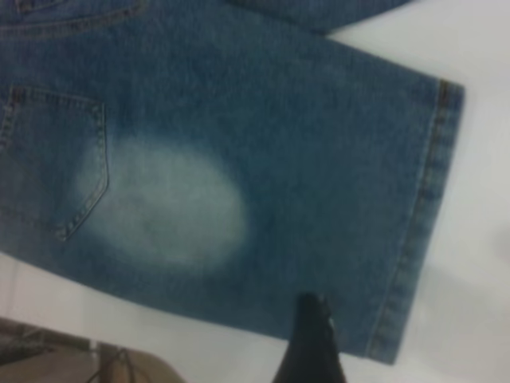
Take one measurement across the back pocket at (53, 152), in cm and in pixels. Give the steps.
Real size: about 12.1 cm
Edge pixels: (53, 92), (53, 234)
Size in pixels = 234 - 92 = 142 px
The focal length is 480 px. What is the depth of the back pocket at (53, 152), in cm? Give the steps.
Distance from the camera = focal length * real size / size in pixels = 480 * 12.1 / 142 = 40.9 cm
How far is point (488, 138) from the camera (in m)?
0.306
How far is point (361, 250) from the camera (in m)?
0.328
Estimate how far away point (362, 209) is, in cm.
32.9
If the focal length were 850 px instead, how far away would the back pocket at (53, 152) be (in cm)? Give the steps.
Distance from the camera = focal length * real size / size in pixels = 850 * 12.1 / 142 = 72.4 cm
